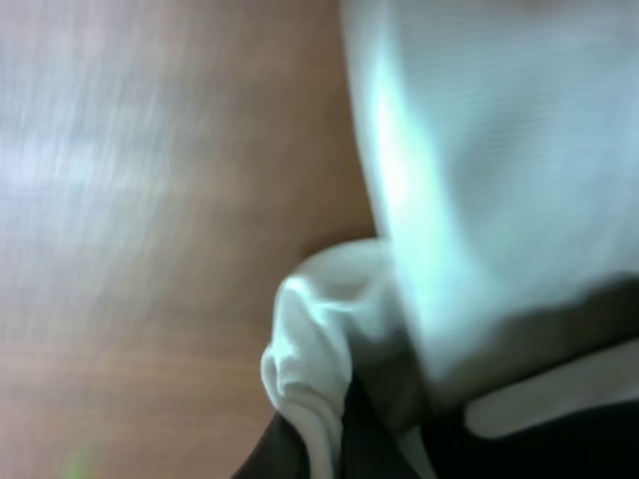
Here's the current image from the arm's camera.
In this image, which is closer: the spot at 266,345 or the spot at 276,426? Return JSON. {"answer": "spot at 276,426"}
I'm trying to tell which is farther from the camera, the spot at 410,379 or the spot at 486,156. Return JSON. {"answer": "spot at 410,379"}
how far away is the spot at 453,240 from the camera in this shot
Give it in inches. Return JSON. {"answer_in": 2.8}
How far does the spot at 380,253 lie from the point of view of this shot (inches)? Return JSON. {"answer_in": 2.9}
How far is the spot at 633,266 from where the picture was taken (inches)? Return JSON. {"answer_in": 2.9}
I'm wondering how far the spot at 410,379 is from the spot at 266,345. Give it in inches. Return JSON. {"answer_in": 1.3}
